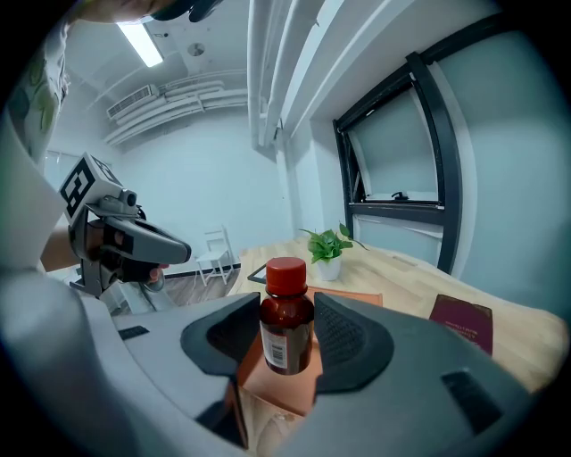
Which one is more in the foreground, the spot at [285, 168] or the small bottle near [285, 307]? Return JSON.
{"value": "small bottle near [285, 307]"}
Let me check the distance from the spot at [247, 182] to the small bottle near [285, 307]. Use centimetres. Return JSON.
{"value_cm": 224.3}
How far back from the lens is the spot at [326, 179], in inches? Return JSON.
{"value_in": 47.6}
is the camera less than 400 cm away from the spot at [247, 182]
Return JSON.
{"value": true}
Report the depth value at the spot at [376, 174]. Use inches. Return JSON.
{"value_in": 41.2}
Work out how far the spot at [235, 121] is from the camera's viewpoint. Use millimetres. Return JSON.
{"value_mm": 1870}
